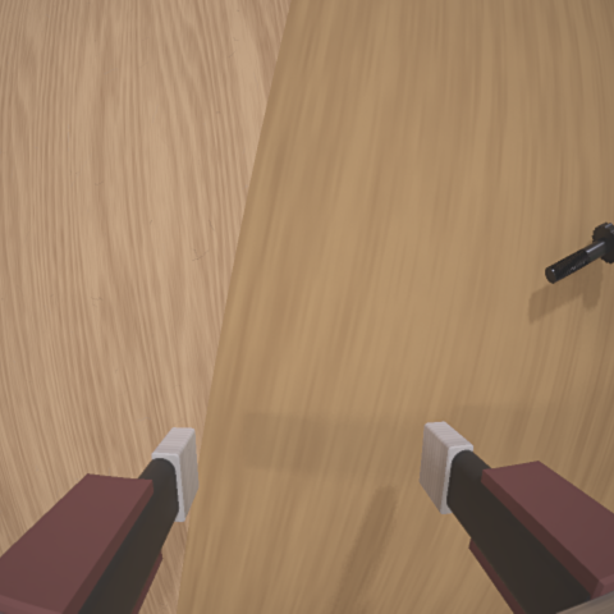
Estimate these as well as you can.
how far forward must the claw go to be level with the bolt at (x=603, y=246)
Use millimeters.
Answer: 8 millimeters
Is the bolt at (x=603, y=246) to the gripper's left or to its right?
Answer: right
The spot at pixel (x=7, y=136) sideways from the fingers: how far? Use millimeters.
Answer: left by 153 millimeters
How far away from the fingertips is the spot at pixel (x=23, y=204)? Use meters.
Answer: 0.175 meters
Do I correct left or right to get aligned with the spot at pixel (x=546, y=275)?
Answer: right
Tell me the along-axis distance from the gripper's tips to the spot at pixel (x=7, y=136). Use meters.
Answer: 0.032 meters
